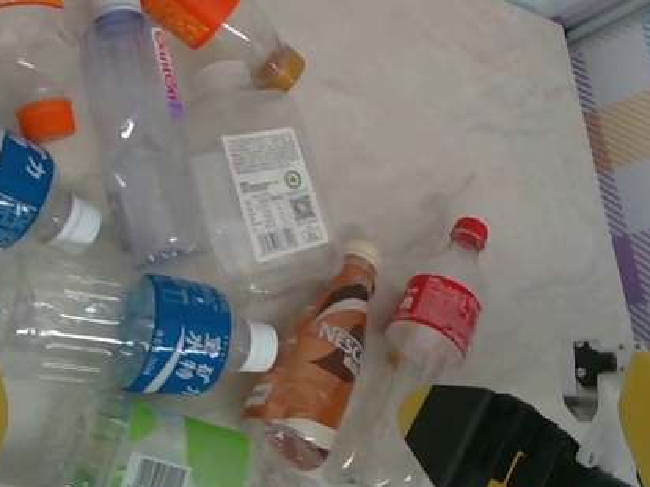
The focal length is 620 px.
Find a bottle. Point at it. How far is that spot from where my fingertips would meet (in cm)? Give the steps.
Where the fingertips would meet: pixel (311, 386), depth ≈ 9.3 cm
Bottle: pixel (295, 406), depth ≈ 35.8 cm
Ahead = object depth − fingertip depth = 35.8 − 9.3 = 26.5 cm
Right of the fingertips ≈ -0.7 cm
Down from the fingertips ≈ 11.2 cm
Straight-line distance = √(ahead² + right² + down²) = √(26.5² + (-0.7)² + 11.2²) = 28.8 cm
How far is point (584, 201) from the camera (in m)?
0.730
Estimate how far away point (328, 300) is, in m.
0.419
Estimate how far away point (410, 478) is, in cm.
45.8
